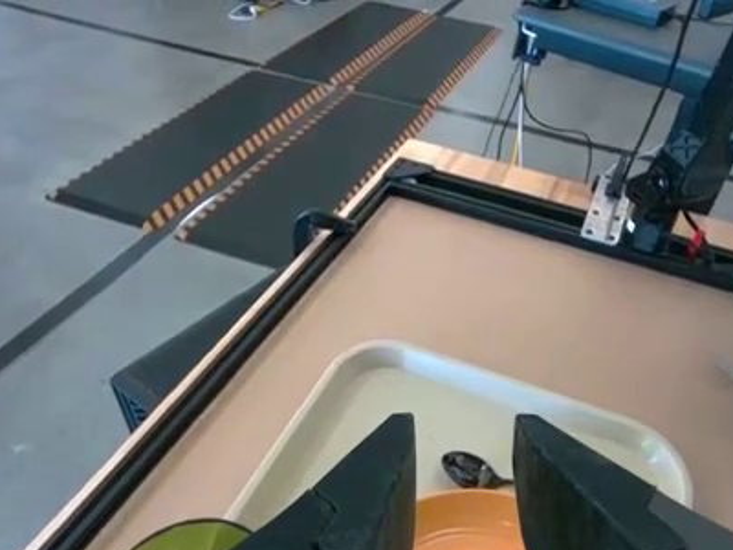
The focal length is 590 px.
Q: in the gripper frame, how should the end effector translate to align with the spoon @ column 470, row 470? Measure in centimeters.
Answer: right: 4.1 cm, then down: 24.3 cm
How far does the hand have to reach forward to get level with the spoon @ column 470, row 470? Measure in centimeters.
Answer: ~37.0 cm
